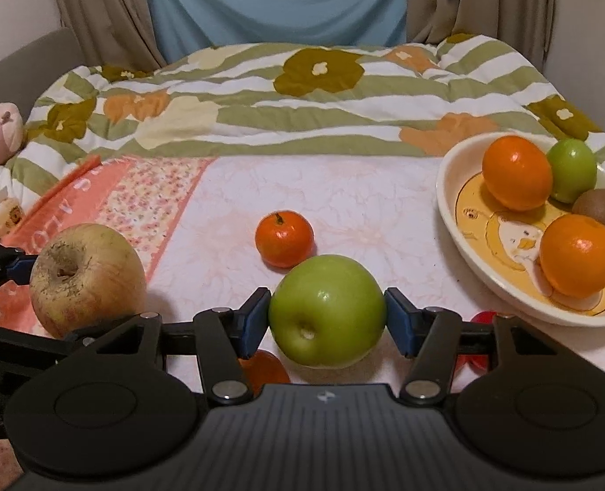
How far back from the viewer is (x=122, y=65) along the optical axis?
1203 millimetres

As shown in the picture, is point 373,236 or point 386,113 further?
point 386,113

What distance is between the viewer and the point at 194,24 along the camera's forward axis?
3.935 feet

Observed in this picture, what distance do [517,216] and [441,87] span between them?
62.2cm

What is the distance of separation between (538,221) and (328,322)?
0.205m

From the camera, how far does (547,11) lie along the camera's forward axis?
76.5 cm

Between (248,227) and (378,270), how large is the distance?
0.105 metres

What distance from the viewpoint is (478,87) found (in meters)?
0.668

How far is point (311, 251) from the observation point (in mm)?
230

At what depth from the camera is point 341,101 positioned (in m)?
0.727

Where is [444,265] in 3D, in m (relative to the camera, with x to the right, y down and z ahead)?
(0.094, 0.015, 0.207)

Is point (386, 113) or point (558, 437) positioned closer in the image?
point (558, 437)

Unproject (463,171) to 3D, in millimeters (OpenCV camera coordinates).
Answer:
(132, -59, 241)

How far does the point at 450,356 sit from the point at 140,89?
1185 mm

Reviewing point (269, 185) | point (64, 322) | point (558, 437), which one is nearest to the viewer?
point (558, 437)

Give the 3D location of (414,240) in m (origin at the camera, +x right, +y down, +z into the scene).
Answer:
(0.079, -0.003, 0.224)

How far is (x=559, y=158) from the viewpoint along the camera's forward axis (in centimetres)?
20.0

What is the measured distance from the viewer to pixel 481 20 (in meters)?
0.853

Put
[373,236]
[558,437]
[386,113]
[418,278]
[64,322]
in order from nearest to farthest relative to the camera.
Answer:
[558,437]
[64,322]
[418,278]
[373,236]
[386,113]

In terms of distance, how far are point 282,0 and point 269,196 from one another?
129.9 centimetres

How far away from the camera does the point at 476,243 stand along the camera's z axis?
0.681 ft

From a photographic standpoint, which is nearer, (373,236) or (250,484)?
(250,484)

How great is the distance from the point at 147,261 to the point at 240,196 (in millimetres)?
98
